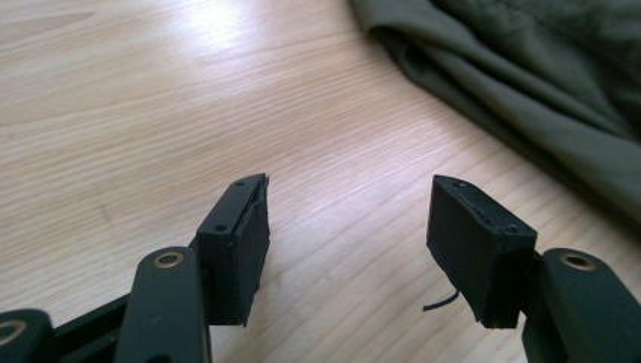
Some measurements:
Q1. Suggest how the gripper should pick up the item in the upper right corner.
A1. Pinch a raised fold gently

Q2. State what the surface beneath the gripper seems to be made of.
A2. Light wood or wood laminate

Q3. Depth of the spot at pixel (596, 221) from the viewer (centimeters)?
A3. 13.9 cm

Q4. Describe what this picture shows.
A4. Two black gripper fingers are held open over a light wood-grain surface, with a rumpled dark green cloth item in the upper right.

